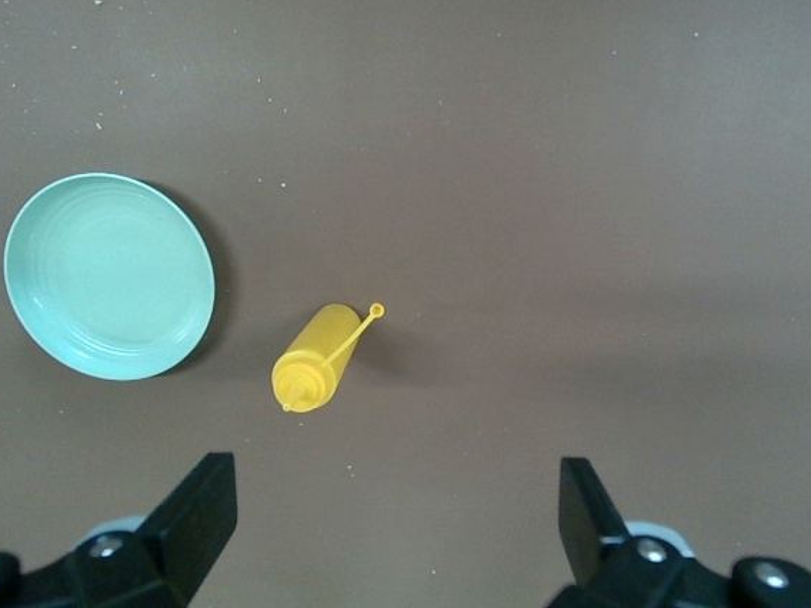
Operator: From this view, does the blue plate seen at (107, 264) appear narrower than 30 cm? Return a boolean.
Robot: true
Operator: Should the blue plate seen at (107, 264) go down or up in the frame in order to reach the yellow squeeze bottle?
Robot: down
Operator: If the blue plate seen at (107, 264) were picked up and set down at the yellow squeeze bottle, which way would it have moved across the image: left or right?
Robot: right
